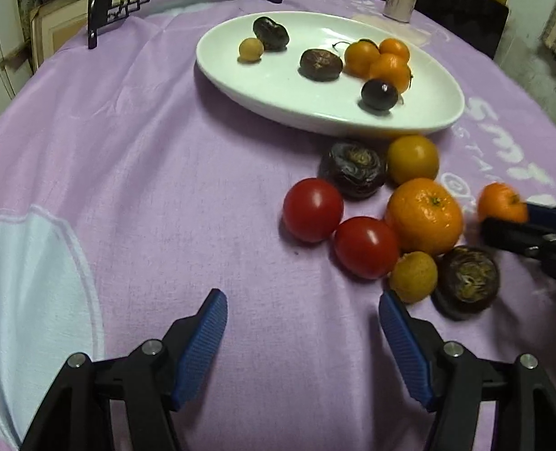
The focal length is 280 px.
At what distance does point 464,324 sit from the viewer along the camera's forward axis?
119 millimetres

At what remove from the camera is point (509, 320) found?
0.389ft

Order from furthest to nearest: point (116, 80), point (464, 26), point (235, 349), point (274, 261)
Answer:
point (464, 26)
point (116, 80)
point (274, 261)
point (235, 349)

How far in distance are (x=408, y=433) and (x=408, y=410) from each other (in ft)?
0.038

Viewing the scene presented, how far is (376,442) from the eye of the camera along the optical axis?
0.085 metres

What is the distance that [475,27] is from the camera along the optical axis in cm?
91.1

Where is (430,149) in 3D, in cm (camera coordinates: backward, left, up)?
(-15.1, -9.4, 4.8)

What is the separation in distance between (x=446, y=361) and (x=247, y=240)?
4.18 inches

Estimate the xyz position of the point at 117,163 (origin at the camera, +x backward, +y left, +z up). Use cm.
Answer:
(-15.4, 10.3, 3.8)

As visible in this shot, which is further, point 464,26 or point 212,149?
point 464,26

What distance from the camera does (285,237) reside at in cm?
14.4

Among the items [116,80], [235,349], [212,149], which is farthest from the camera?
[116,80]

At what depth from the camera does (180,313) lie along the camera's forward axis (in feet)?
0.384

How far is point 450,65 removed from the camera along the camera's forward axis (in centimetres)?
31.8

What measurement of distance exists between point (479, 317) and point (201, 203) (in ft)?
0.561

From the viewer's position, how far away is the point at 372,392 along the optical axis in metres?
0.100

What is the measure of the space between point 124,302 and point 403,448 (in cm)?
14.3

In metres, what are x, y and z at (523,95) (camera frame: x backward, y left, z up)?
(-0.312, -0.436, 0.237)

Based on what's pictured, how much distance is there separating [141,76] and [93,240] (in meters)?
0.192

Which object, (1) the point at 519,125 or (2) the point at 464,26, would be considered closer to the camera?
(1) the point at 519,125

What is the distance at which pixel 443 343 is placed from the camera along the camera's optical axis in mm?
70

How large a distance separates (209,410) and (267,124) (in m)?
0.181

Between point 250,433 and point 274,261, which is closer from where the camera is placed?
point 250,433
